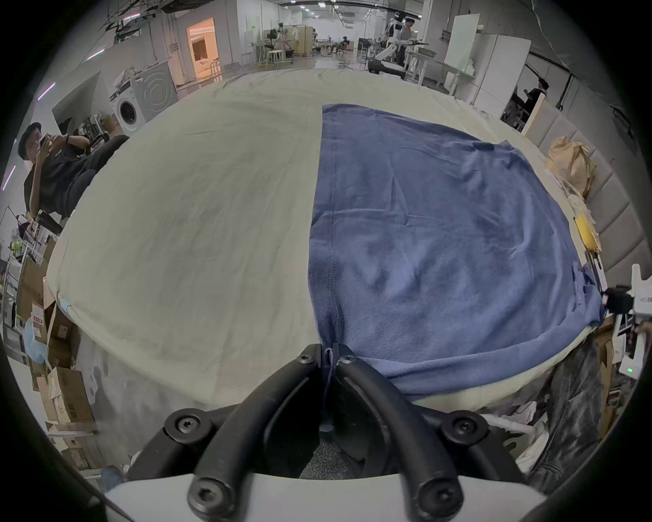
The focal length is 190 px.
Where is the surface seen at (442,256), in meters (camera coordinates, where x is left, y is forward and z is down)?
(-0.109, 0.162, -0.005)

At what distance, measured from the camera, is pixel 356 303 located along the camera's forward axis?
0.139 meters

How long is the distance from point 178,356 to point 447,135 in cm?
53.2

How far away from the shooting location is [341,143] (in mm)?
236

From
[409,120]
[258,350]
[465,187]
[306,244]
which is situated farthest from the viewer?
[409,120]

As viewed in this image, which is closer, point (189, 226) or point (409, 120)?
point (189, 226)

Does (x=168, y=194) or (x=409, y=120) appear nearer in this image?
(x=168, y=194)

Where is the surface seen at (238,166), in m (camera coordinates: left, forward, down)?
(0.111, 0.210, -0.121)

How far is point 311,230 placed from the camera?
168 millimetres

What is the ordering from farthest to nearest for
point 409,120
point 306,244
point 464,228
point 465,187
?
point 409,120 → point 465,187 → point 464,228 → point 306,244

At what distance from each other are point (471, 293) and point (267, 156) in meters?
0.281

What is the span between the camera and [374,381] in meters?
0.067

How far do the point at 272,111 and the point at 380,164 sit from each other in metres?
0.262

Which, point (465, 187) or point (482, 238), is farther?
point (465, 187)

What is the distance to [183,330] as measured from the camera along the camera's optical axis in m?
0.123

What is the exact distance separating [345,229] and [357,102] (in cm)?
37.4

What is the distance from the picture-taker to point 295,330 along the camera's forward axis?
132mm

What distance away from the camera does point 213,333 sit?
0.408 feet

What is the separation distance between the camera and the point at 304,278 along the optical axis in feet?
0.485

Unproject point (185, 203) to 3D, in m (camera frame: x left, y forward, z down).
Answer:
(0.165, 0.182, -0.068)

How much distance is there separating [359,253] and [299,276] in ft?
0.175

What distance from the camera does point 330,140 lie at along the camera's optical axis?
0.240 meters
